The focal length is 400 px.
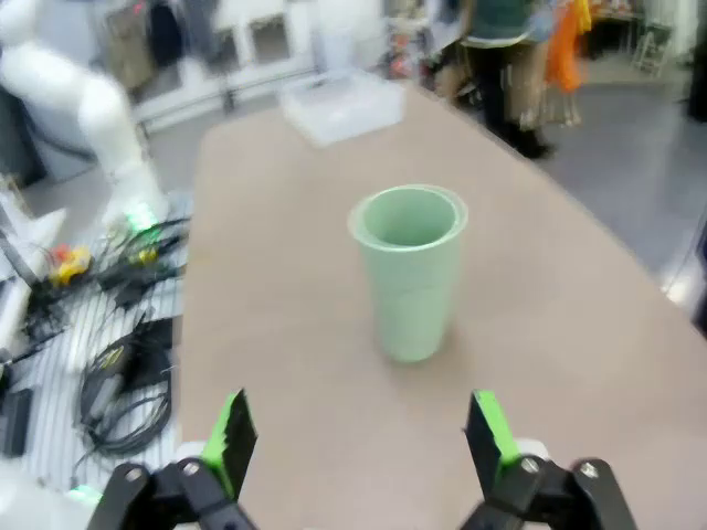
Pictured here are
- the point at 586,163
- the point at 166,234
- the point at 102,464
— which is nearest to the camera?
the point at 102,464

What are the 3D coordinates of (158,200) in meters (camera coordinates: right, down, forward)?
(-0.493, -0.201, 0.906)

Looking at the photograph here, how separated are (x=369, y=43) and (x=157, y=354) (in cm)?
396.7

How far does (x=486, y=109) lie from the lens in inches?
77.45

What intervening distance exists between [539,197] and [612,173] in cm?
204.3

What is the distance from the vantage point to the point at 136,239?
84.8 centimetres

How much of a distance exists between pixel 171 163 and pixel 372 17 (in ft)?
7.977

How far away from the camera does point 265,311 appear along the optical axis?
48.3 centimetres

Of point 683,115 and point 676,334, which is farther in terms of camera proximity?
point 683,115

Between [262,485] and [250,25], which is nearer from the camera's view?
[262,485]

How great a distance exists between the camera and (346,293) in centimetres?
48.7

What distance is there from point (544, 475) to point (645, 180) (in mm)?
2673

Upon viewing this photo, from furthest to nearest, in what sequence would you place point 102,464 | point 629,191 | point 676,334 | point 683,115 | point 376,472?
point 683,115 → point 629,191 → point 102,464 → point 676,334 → point 376,472

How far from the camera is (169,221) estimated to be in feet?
2.944

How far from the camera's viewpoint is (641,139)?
7.620ft

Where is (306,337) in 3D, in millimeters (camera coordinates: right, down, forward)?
(-55, 64, 447)

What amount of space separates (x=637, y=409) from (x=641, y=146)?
2864 millimetres

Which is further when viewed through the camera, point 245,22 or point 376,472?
point 245,22

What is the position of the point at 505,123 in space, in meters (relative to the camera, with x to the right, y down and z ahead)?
(0.837, -0.880, 2.013)

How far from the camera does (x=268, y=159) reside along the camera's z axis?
0.784m

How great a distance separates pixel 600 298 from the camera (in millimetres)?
420

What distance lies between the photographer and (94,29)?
2623 millimetres

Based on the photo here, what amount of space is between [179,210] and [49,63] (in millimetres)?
507
